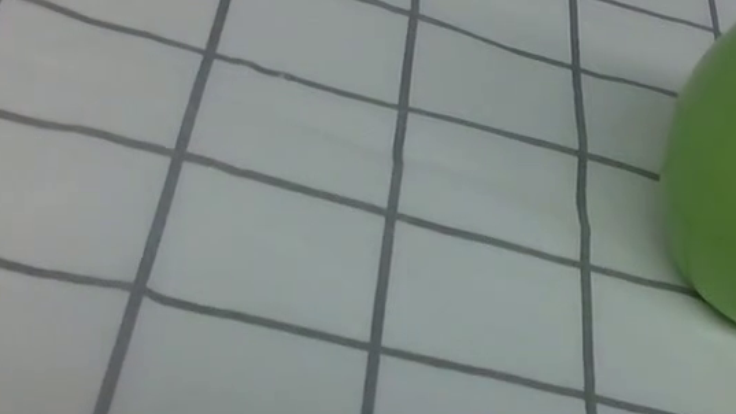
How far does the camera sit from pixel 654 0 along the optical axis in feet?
1.245

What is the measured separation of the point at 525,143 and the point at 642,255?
0.042 meters

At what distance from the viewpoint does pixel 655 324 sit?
27.9 centimetres

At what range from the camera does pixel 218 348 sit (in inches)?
9.50

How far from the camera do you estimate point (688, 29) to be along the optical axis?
0.374 meters

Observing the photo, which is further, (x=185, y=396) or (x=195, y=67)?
(x=195, y=67)

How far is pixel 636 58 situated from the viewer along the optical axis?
1.161ft

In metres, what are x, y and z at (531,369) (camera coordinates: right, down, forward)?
(0.034, 0.034, 0.258)

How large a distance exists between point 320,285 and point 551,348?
52mm

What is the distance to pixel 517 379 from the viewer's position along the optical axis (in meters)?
0.255

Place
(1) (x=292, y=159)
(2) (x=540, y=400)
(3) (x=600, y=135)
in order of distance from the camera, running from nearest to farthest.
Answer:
1. (2) (x=540, y=400)
2. (1) (x=292, y=159)
3. (3) (x=600, y=135)

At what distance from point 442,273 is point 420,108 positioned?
55mm

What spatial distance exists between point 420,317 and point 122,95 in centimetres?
8.4

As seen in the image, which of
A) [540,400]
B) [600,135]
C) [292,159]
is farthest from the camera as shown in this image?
[600,135]

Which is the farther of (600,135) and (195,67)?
(600,135)

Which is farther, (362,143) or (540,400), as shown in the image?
(362,143)

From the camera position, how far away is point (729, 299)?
271 mm

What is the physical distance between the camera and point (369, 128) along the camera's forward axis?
300 mm

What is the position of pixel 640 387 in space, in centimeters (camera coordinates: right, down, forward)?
(5.9, 3.9, 26.3)

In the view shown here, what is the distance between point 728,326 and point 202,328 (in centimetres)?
12.4

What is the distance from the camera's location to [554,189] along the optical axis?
0.303 m

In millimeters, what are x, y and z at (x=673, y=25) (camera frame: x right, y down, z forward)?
(92, -55, 373)

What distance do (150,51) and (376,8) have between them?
66 millimetres
